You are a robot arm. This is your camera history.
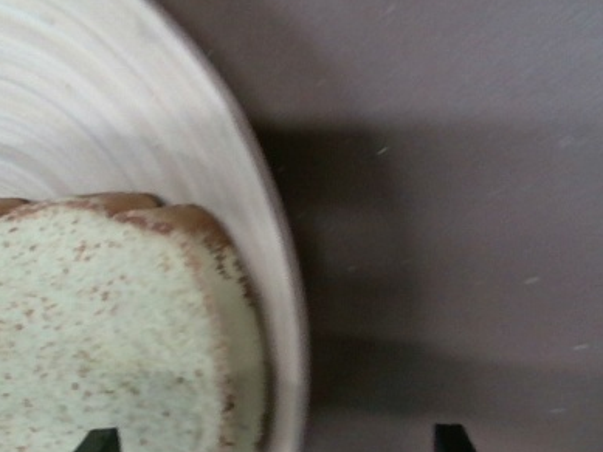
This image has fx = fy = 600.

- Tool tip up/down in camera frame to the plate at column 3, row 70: Up
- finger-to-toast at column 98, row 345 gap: 82 millimetres
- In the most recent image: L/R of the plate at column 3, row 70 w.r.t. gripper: Left
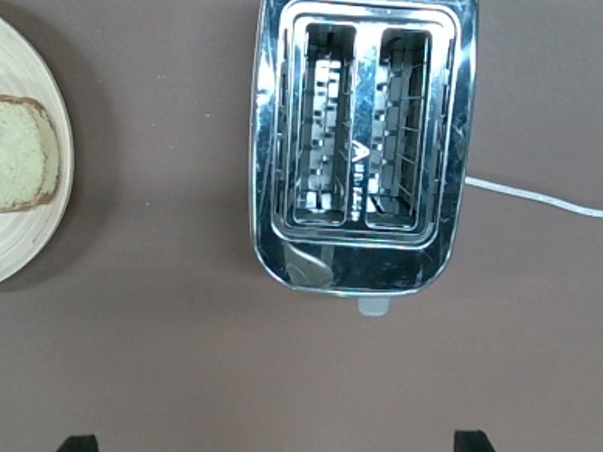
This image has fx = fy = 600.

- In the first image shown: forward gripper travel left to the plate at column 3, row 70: 72 millimetres
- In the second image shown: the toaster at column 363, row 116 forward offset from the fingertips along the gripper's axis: 272 millimetres
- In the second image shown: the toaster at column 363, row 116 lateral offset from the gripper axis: 46 millimetres right
